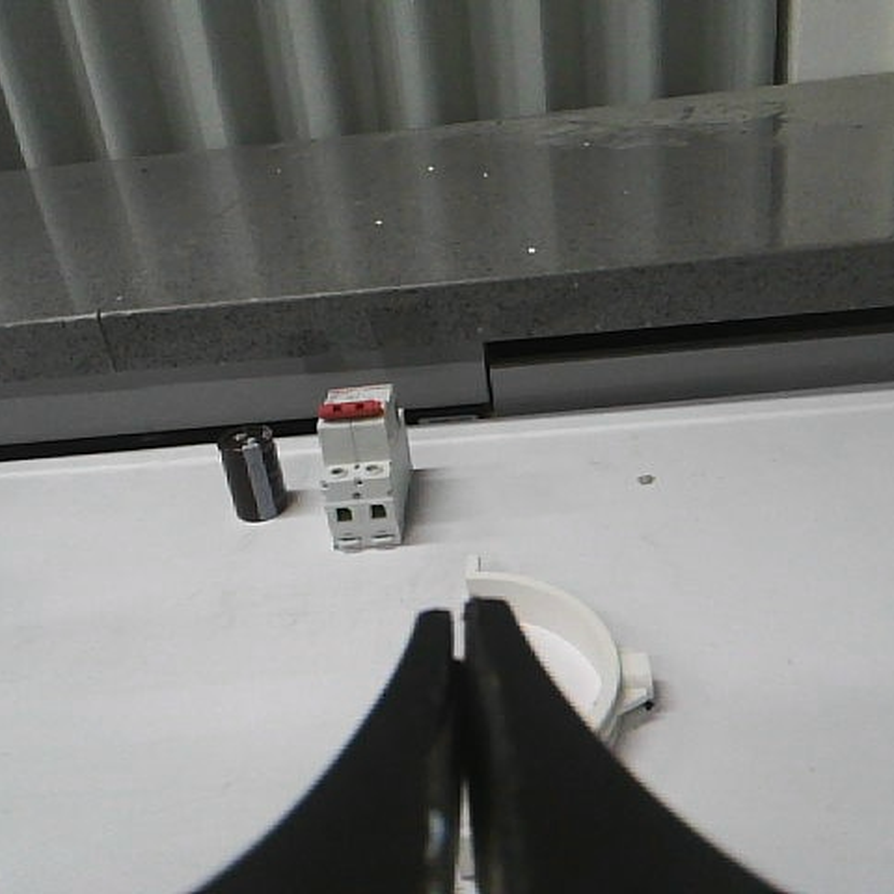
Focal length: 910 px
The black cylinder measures 2.9 cm across.
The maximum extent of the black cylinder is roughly 5.1 cm.
